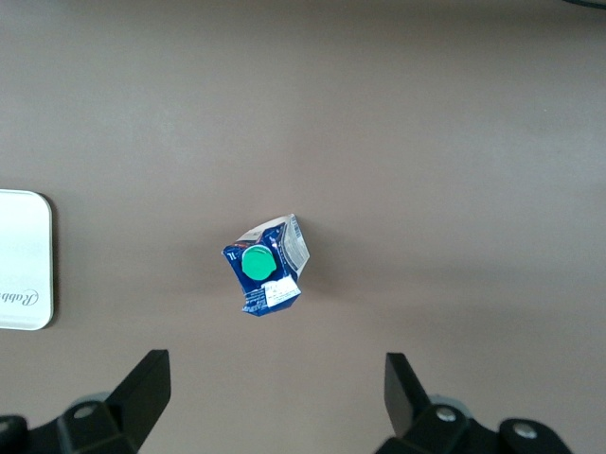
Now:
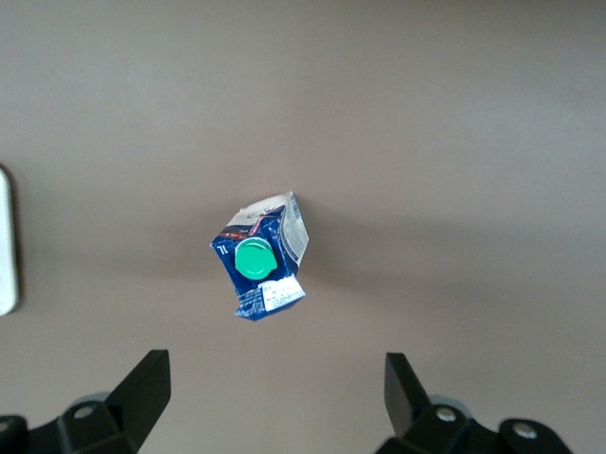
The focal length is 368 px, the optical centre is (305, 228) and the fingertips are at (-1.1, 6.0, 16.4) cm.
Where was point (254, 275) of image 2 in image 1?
[257, 277]
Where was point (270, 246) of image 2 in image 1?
[270, 251]
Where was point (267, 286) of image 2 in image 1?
[269, 286]
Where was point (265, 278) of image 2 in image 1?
[267, 279]
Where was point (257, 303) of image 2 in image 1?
[260, 300]
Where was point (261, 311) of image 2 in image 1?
[264, 307]
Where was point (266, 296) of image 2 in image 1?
[268, 294]
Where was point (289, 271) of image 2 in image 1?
[287, 272]
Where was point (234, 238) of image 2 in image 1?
[241, 247]
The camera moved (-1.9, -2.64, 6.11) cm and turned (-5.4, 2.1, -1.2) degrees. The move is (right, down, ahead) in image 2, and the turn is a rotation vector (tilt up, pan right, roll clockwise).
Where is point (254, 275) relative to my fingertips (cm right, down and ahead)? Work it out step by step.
In image 1: (257, 277)
Lens distortion: small
Without the rotation = (257, 277) rotated by (5.4, -2.1, 1.2) degrees = (243, 241)
Disparity in y = 241 − 275 = -34 px
Pixels from centre = 241 − 228 = 13 px
Depth = (focal length × move down − pixels from centre × move ahead) ÷ disparity = (368 × (-2.64) − 13 × 6.11) ÷ (-34) = (-971.52 − 79.43) ÷ (-34) = -1050.95 ÷ (-34) = 30.9 cm
Right of the camera = (x − centre x) × depth ÷ focal length = (254 − 305) × 30.9 ÷ 368 = -4.3 cm
Down from the camera = (y − centre y) × depth ÷ focal length = (275 − 228) × 30.9 ÷ 368 = 3.9 cm
Offset = (right, down, depth) − fingertips = (-4.3, 3.9, 30.9) − (-1.1, 6.0, 16.4) = (-3.2, -2.1, 14.5) cm
Would closing now pinch that exact spot? no
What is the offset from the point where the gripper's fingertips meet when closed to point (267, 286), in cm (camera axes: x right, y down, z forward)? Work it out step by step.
In image 1: (269, 286)
Lens distortion: small
Without the rotation = (269, 286) rotated by (5.4, -2.1, 1.2) degrees = (255, 250)
Disparity in y = 250 − 286 = -36 px
Pixels from centre = 250 − 228 = 22 px
Depth = (focal length × move down − pixels from centre × move ahead) ÷ disparity = (368 × (-2.64) − 22 × 6.11) ÷ (-36) = (-971.52 − 134.42) ÷ (-36) = -1105.94 ÷ (-36) = 30.7 cm
Right of the camera = (x − centre x) × depth ÷ focal length = (267 − 305) × 30.7 ÷ 368 = -3.2 cm
Down from the camera = (y − centre y) × depth ÷ focal length = (286 − 228) × 30.7 ÷ 368 = 4.8 cm
Offset = (right, down, depth) − fingertips = (-3.2, 4.8, 30.7) − (-1.1, 6.0, 16.4) = (-2.1, -1.2, 14.3) cm
Would closing now pinch that exact spot? no
